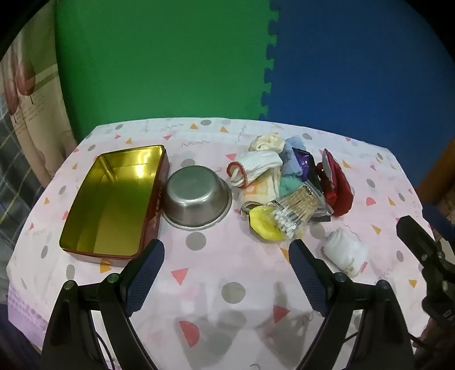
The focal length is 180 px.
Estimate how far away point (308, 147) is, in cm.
43.0
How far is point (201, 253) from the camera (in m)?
0.242
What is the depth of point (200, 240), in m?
0.258
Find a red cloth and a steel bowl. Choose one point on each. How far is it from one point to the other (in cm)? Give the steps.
Red cloth: pixel (338, 195), depth ≈ 25.4 cm
Steel bowl: pixel (198, 199), depth ≈ 26.1 cm
Gap in the image plane ≈ 23.3 cm
Depth gap = 26.1 − 25.4 = 0.7 cm
Distance = √(gap in the image plane² + depth gap²) = √(23.3² + 0.7²) = 23.3 cm
